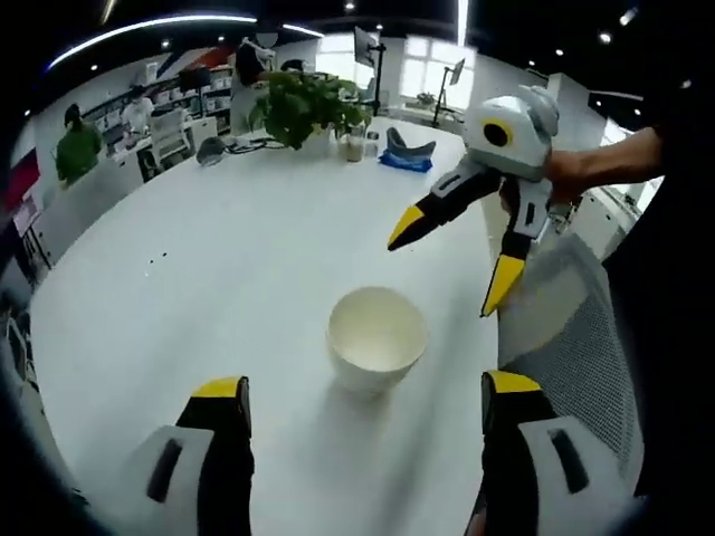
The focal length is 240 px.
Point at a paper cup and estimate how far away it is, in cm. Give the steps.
Location: (375, 326)
Edges: (332, 308), (409, 369)
Apparent size = √((409 − 332)² + (369 − 308)²) = 98 px
True size ≈ 7.0 cm
Distance from the camera = focal length × true size ÷ apparent size = 240 × 7.0 ÷ 98 = 17.1 cm
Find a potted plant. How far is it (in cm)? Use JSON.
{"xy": [302, 106], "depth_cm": 52.7}
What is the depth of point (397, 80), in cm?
408.1
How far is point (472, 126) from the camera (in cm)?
16.5
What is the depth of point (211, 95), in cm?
309.8
